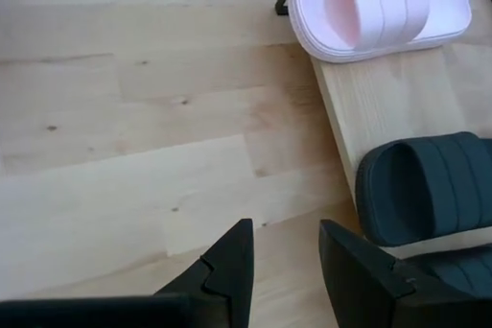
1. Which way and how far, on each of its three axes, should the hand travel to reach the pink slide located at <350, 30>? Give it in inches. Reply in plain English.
2.8 inches to the right, 3.3 inches up and 8.3 inches forward from the fingertips.
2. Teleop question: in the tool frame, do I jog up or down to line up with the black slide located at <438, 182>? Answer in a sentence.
To aim directly at the black slide located at <438, 182>, the end effector must shift, in its own frame, down.
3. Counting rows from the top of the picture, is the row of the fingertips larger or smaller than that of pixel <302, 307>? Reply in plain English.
The row number is smaller for the fingertips.
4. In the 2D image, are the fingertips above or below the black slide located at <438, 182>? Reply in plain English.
The fingertips appear below the black slide located at <438, 182> in the 2D image.
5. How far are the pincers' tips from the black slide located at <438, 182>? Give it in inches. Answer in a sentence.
I estimate 8.2 inches.
